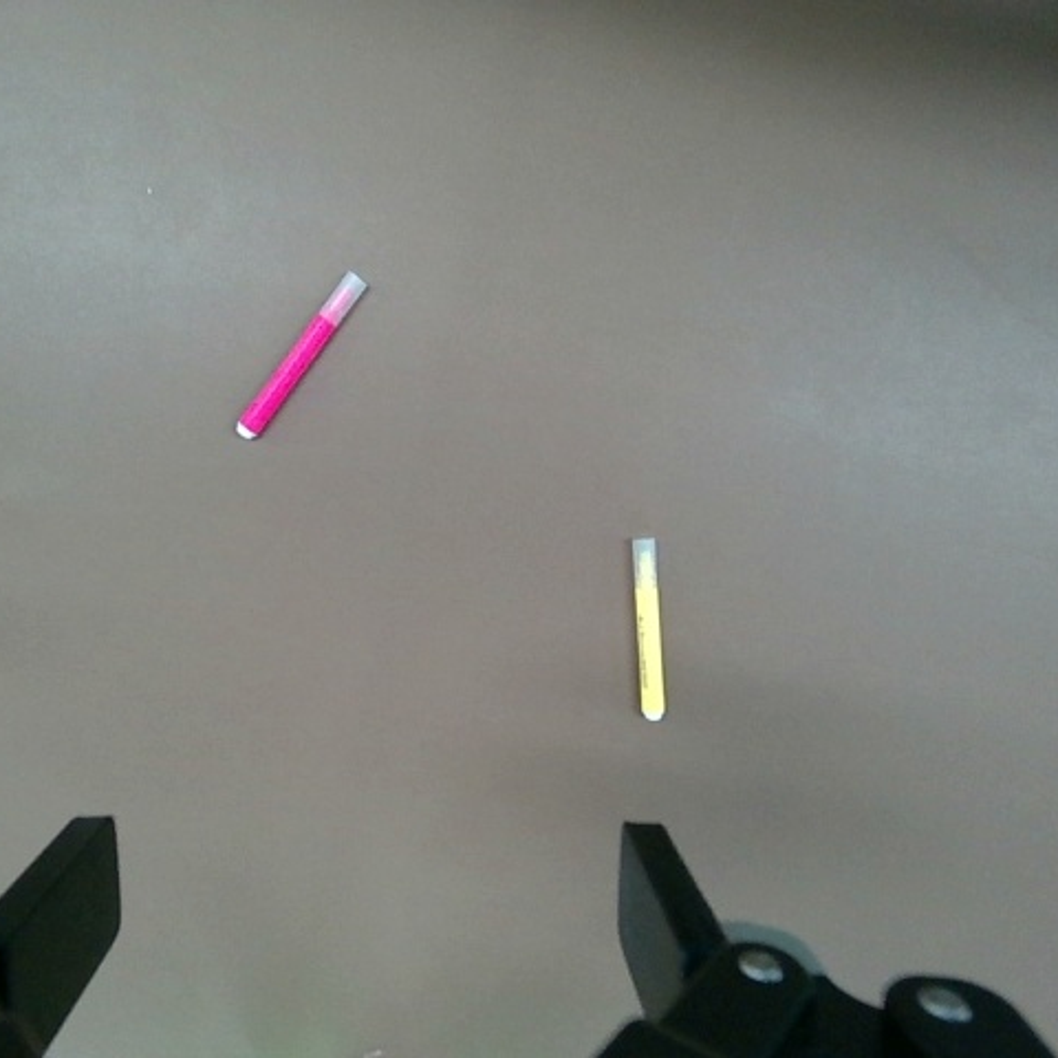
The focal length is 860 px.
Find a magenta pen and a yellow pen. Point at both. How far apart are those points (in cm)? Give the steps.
Magenta pen: at (329, 318), depth ≈ 57.7 cm
Yellow pen: at (642, 549), depth ≈ 60.5 cm
Offset across the image ≈ 26.9 cm
Depth offset = 60.5 - 57.7 = 2.8 cm
Total distance = sqrt(offset across the image^2 + depth offset^2) = sqrt(26.9^2 + 2.8^2) = 27.0 cm
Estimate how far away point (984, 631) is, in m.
0.615
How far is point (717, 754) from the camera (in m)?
0.628
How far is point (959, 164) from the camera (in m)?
0.570
